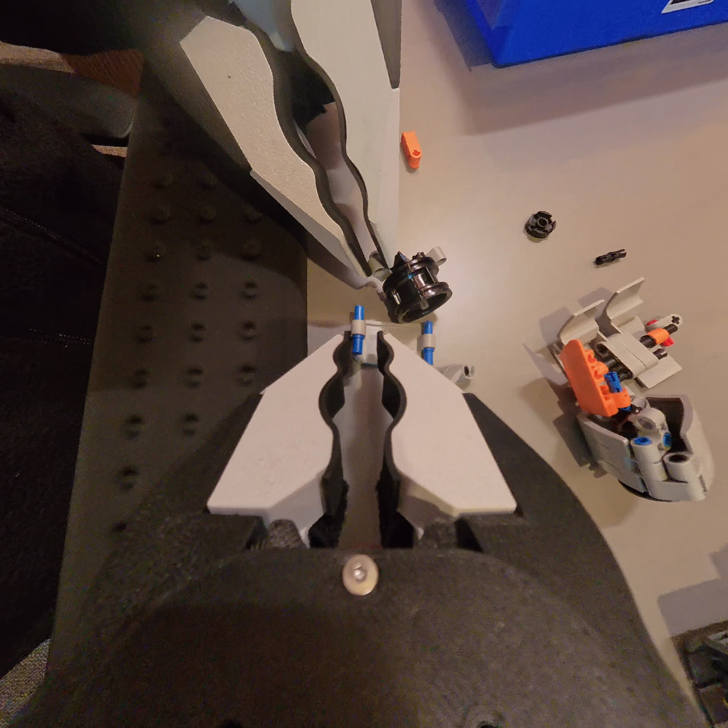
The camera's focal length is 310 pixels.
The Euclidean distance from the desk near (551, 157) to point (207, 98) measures 0.205 m.
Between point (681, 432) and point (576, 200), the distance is 0.152 m.
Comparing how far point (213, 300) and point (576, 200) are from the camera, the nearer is point (213, 300).
